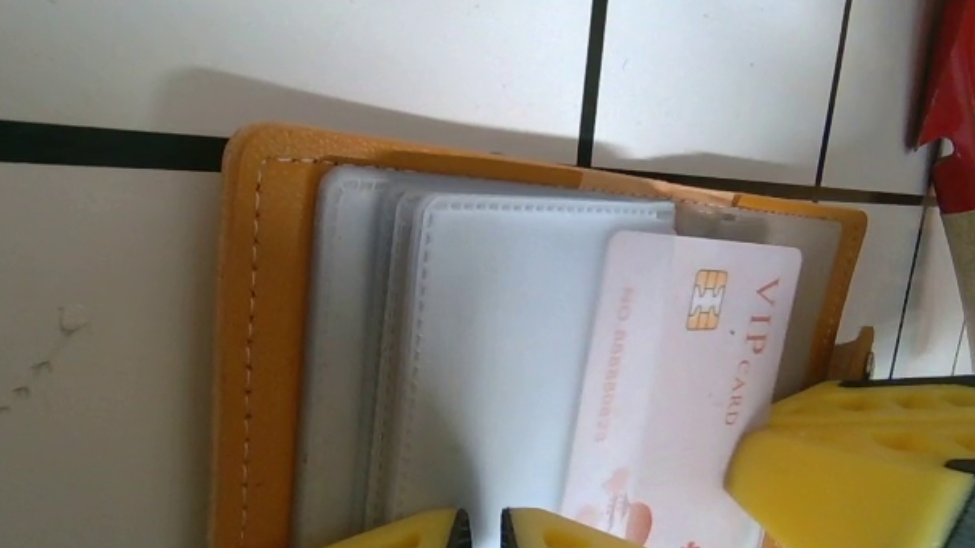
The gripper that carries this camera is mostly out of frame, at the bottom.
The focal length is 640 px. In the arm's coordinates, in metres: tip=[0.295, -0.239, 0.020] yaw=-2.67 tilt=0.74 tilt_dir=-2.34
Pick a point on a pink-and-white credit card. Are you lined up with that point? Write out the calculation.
Pink-and-white credit card: at (684, 381)
Spot straight below the gripper: (472, 529)
Offset right in the image ≈ 0.048 m
Offset up in the image ≈ 0.013 m
Image right, in the arm's axes = (cos(yaw), sin(yaw)) = (cos(-2.67), sin(-2.67)) = (-0.891, -0.454)
Image up, in the arm's axes = (-sin(yaw), cos(yaw)) = (0.454, -0.891)
Move = offset right × image right + offset up × image up = 0.048 × (-0.891, -0.454) + 0.013 × (0.454, -0.891) = (-0.037, -0.033) m
Goal = tip + move = (0.295, -0.239) + (-0.037, -0.033) = (0.258, -0.272) m
Length of the move = √((-0.037)² + (-0.033)²) = 0.050 m
Lined up (within 0.02 m)? 0.050 ≥ 0.02, so no
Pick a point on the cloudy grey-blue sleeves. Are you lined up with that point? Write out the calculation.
Cloudy grey-blue sleeves: at (507, 349)
Spot straight below the gripper: (472, 529)
Offset right in the image ≈ 0.005 m
Offset up in the image ≈ 0.028 m
Image right, in the arm's axes = (cos(yaw), sin(yaw)) = (cos(-2.67), sin(-2.67)) = (-0.891, -0.454)
Image up, in the arm's axes = (-sin(yaw), cos(yaw)) = (0.454, -0.891)
Move = offset right × image right + offset up × image up = 0.005 × (-0.891, -0.454) + 0.028 × (0.454, -0.891) = (0.008, -0.027) m
Goal = tip + move = (0.295, -0.239) + (0.008, -0.027) = (0.303, -0.266) m
Length of the move = √(0.008² + (-0.027)²) = 0.028 m
Lined up (within 0.02 m)? 0.028 ≥ 0.02, so no
